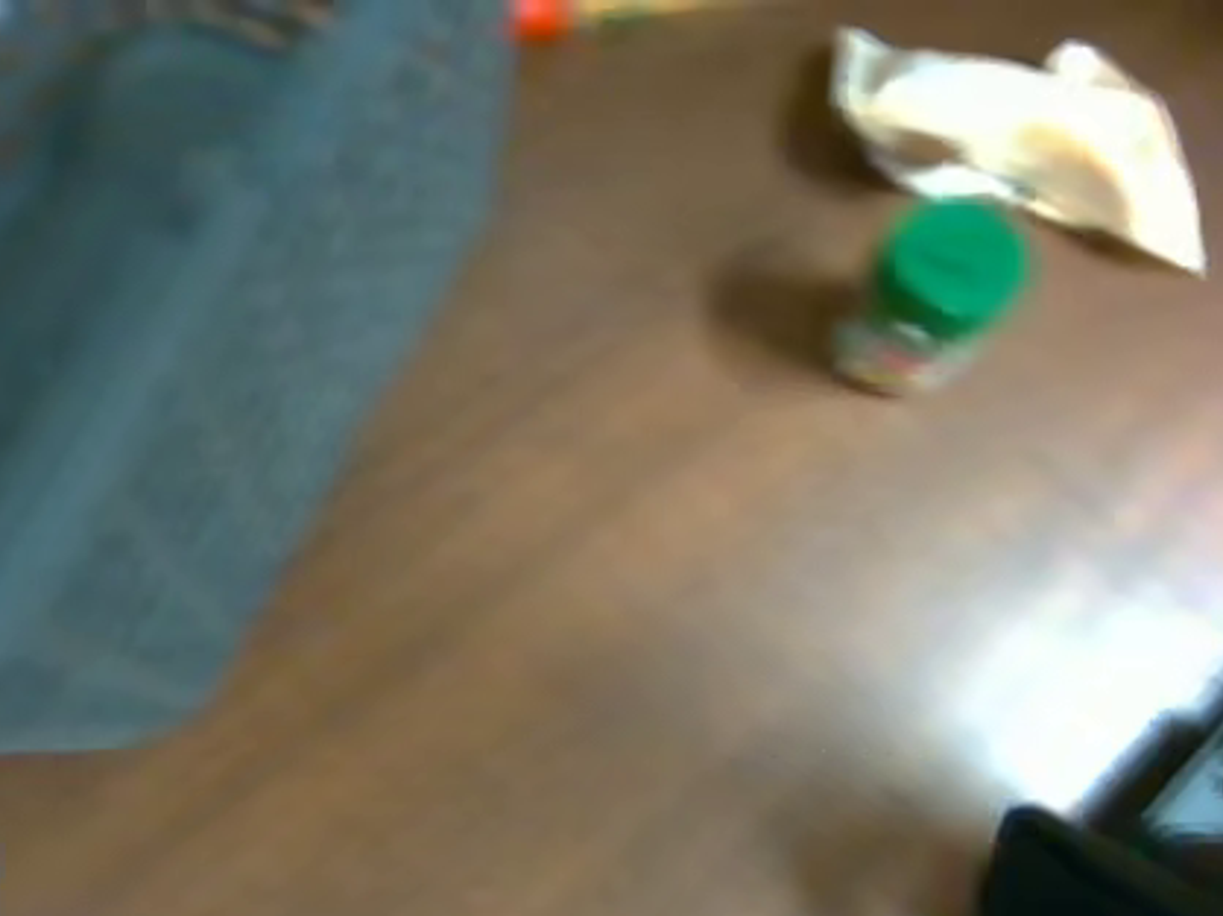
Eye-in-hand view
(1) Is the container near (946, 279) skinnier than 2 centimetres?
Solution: No.
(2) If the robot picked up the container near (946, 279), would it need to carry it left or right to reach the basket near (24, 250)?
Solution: Left.
